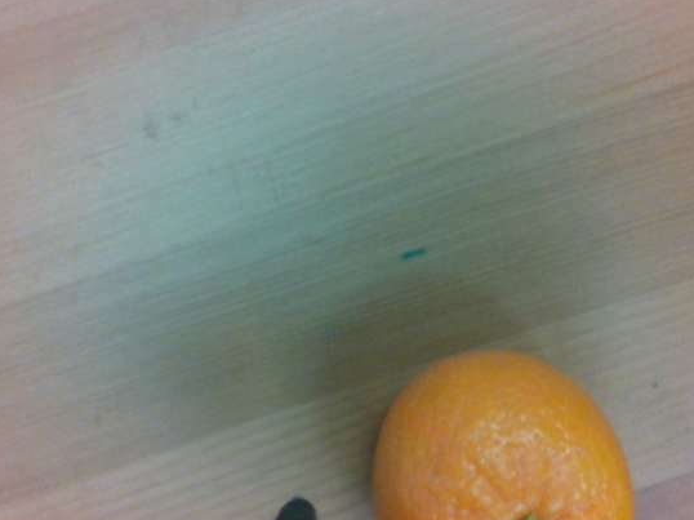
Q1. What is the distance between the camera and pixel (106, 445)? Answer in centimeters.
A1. Approximately 17.2 centimeters.

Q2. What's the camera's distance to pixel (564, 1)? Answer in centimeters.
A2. 17.3 centimeters, roughly.

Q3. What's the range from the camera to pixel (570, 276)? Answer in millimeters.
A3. It's roughly 176 millimeters from the lens.

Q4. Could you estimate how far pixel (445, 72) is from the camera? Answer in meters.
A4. 0.173 meters or so.

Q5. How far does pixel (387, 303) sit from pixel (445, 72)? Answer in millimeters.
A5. I get 53 millimeters.

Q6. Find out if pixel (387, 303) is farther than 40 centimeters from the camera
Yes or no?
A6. no

